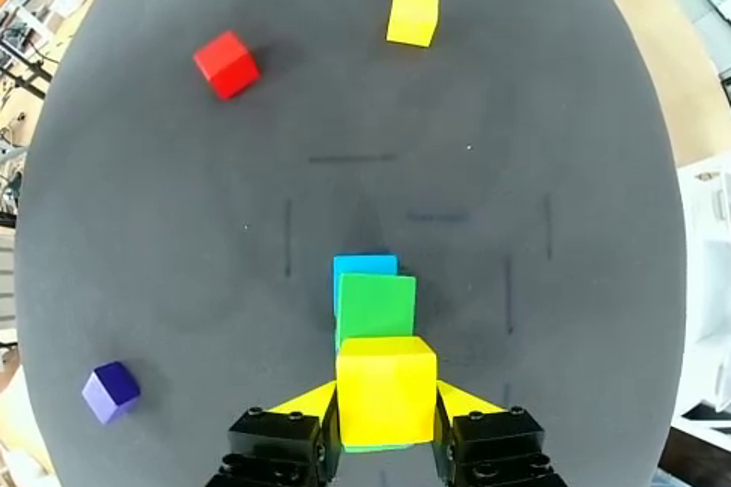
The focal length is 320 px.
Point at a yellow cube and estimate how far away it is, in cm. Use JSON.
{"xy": [412, 21], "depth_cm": 16.0}
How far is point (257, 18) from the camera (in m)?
0.17
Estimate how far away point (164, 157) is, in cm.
16.2
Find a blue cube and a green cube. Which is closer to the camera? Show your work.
Blue cube: at (382, 265), depth ≈ 14.5 cm
Green cube: at (376, 302), depth ≈ 11.9 cm
Depths: 11.9 < 14.5
Closer: green cube
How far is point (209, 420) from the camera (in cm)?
16.2
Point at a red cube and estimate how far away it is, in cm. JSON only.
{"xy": [226, 62], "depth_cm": 14.0}
